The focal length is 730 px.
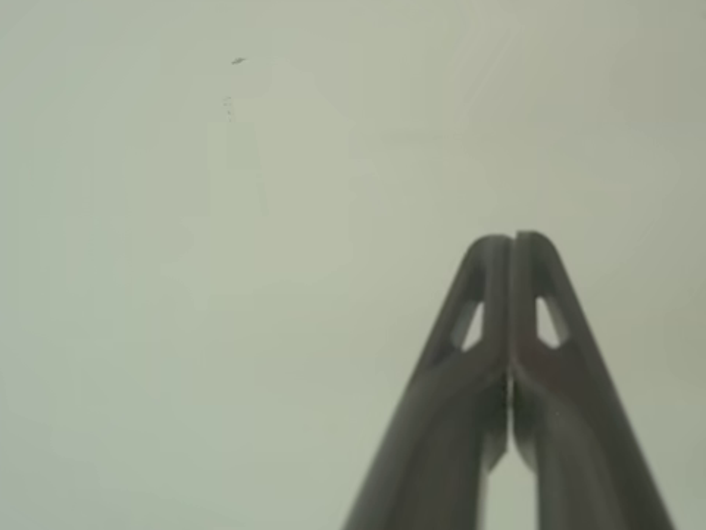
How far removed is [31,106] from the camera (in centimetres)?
59.5

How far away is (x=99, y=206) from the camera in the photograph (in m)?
0.633

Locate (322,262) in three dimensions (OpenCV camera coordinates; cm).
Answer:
(-2.3, -0.3, 64.6)

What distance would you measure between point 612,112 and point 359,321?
0.288m

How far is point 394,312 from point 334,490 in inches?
8.38

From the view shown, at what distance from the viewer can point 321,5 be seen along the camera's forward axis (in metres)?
0.537

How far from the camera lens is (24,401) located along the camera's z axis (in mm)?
727

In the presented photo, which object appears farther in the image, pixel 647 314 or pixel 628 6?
pixel 647 314

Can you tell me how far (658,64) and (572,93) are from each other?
7.4 cm

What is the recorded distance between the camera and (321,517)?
2.579 feet

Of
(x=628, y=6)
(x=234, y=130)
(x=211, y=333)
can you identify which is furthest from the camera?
(x=211, y=333)

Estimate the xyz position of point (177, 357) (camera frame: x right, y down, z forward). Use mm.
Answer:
(-146, 77, 698)

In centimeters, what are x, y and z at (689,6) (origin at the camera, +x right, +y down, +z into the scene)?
(25.8, -20.0, 50.9)

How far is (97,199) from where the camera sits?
24.76 inches

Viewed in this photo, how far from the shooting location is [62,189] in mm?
625

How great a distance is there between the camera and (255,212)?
2.059 ft

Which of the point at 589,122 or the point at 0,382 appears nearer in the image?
the point at 589,122

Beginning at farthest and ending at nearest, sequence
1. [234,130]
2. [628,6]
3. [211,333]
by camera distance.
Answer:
[211,333] → [234,130] → [628,6]

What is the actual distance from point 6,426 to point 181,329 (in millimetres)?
184

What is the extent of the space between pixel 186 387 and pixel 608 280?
0.388 metres

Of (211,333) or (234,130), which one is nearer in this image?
(234,130)

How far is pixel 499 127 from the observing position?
572 millimetres

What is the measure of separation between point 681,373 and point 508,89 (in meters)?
0.345
